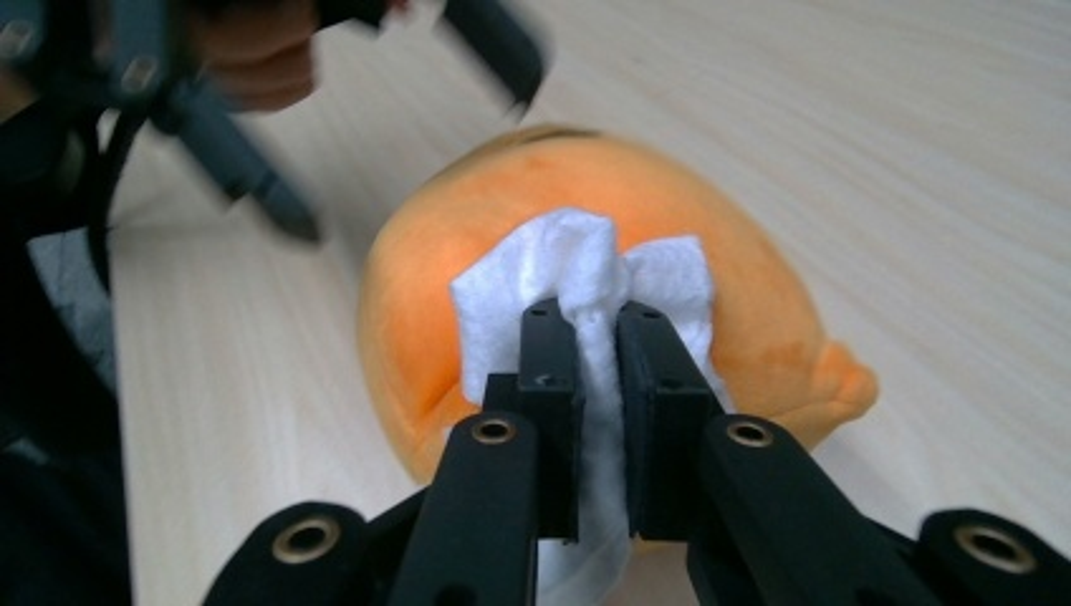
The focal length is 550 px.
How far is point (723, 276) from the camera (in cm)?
11.6
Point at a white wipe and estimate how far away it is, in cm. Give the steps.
Position in the image: (556, 258)
Endpoints: (571, 211), (619, 574)
Size in pixels = √((619 - 571)² + (574 - 211)²) = 366 px
Actual size ≈ 6.2 cm
Distance = focal length × actual size / size in pixels = 550 × 6.2 / 366 = 9.3 cm
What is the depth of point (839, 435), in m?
0.190
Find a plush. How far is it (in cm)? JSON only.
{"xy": [549, 167], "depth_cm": 12.8}
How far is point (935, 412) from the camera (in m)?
0.192
